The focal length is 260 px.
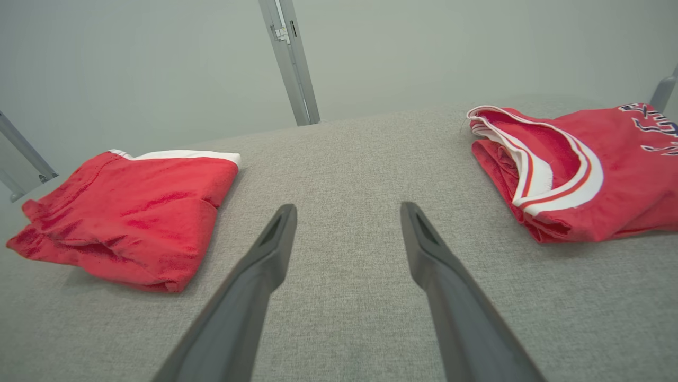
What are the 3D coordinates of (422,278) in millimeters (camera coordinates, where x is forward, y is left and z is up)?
(84, -27, -28)

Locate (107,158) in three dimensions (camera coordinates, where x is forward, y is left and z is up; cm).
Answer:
(29.6, 27.1, 3.7)

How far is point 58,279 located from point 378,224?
1.061 ft

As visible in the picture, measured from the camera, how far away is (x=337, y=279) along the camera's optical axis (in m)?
0.193

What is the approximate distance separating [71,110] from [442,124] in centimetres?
108.8

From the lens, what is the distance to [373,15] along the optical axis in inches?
24.16

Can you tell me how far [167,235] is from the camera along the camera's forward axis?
0.219 metres

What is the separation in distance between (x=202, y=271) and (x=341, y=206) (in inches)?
5.25

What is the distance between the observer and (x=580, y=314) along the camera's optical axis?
0.490 ft

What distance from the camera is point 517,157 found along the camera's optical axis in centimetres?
21.7

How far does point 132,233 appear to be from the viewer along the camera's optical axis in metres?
0.200

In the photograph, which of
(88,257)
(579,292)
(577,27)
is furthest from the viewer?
(577,27)

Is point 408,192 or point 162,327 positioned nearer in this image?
point 162,327

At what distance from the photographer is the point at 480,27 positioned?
0.613 metres

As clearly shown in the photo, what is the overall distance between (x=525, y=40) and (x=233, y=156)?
28.86 inches

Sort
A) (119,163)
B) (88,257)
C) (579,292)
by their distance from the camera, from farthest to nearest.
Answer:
(119,163) > (88,257) > (579,292)

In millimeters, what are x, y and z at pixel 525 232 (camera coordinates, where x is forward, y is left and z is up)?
(195, -141, -32)

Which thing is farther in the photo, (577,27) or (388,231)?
(577,27)

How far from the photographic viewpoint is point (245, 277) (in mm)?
72

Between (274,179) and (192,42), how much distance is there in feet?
1.948

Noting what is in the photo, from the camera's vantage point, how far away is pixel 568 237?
0.516ft

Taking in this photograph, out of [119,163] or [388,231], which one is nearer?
[388,231]

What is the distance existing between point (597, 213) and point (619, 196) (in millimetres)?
25
